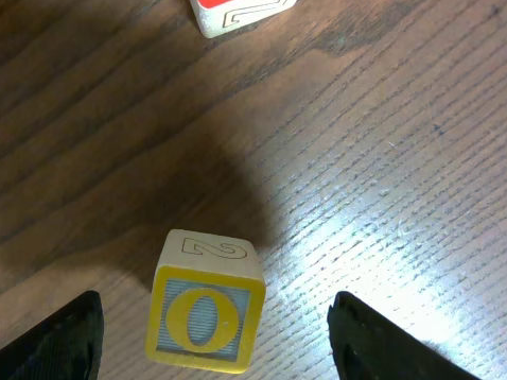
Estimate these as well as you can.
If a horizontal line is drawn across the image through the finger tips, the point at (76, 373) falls below it.
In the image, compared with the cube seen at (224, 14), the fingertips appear lower.
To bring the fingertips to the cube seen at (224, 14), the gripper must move 0 inches to the right, 3 inches up and 1 inch forward.
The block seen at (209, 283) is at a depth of 4 inches.
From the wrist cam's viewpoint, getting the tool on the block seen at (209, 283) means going up.
